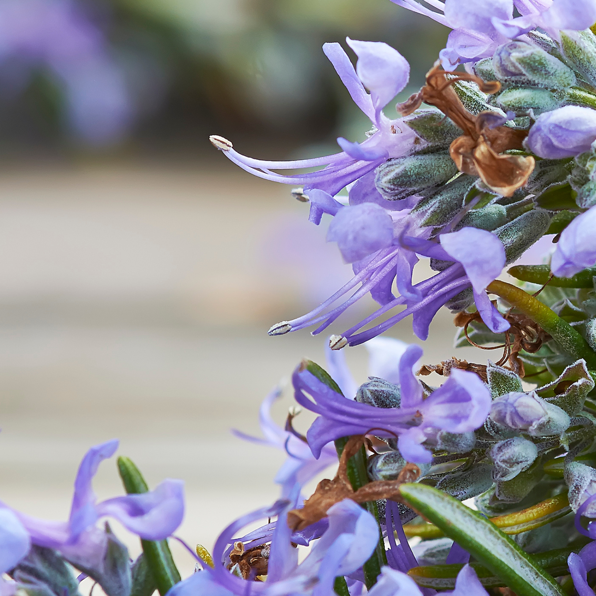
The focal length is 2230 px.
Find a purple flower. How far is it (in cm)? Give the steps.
Location: (397, 273)
Edges: (270, 327), (507, 250)
Size in pixels = sqrt((507 - 270)^2 + (327 - 250)^2) = 249 px
Actual size: about 1.6 cm
Distance = focal length * actual size / size in pixels = 2230 * 1.6 / 249 = 14.3 cm
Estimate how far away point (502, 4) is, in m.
0.143
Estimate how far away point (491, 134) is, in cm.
14.0
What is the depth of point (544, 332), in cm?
15.2
